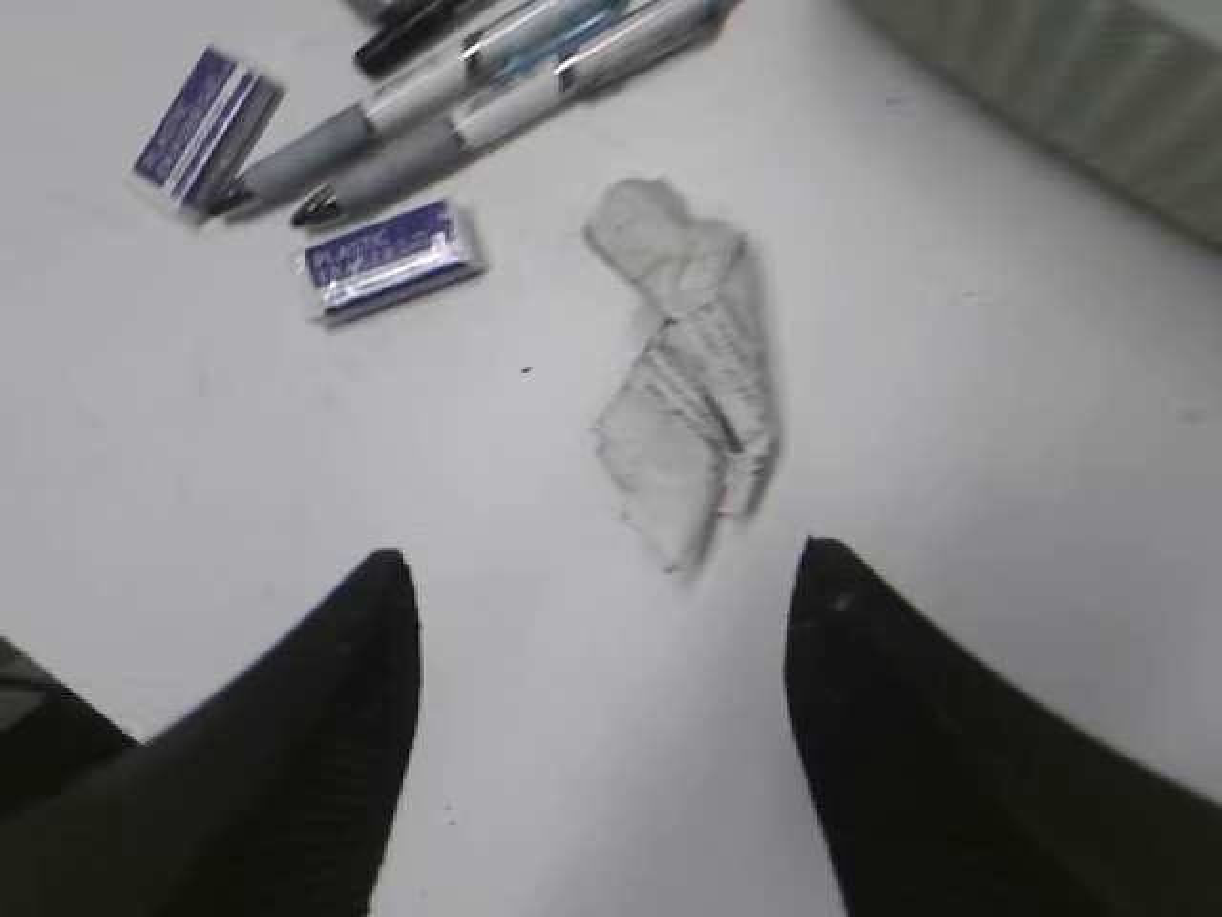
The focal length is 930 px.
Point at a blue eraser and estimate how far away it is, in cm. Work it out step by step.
Location: (386, 258)
Opposite edges: (307, 289), (473, 230)
Size in the image = √((473 − 307)² + (289 − 230)²) = 176 px
Physical size ≈ 4.8 cm
Depth = focal length × physical size / size in the image = 930 × 4.8 / 176 = 25.4 cm
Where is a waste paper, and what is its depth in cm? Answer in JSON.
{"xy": [688, 383], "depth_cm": 23.7}
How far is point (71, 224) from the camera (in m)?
0.28
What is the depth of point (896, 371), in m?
0.24
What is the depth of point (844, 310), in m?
0.24
